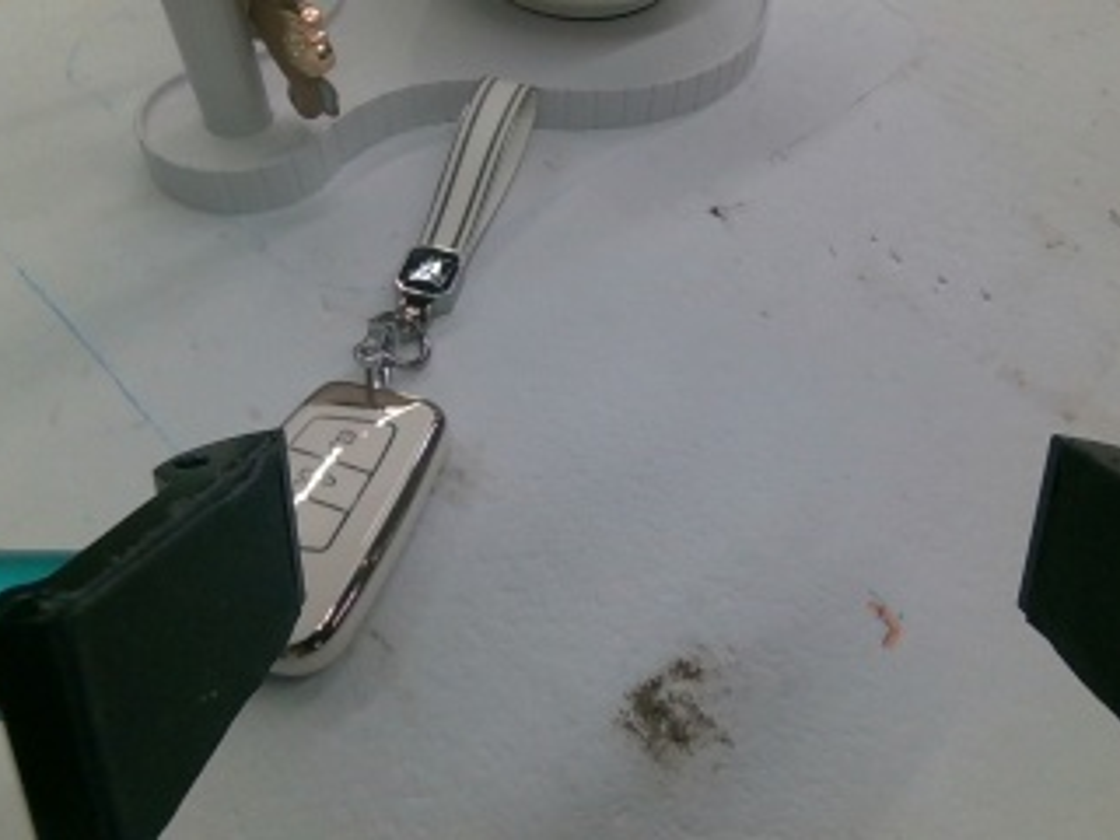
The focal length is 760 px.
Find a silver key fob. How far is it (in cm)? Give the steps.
Location: (365, 432)
Edge pixels: (355, 634), (366, 386)
Size in pixels = sqrt((366 - 355)**2 + (634 - 386)**2) = 248 px
True size ~ 5.8 cm
Depth = focal length * true size / size in pixels = 760 * 5.8 / 248 = 17.8 cm
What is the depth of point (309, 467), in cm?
16.9
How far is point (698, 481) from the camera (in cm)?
19.4
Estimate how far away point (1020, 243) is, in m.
0.26
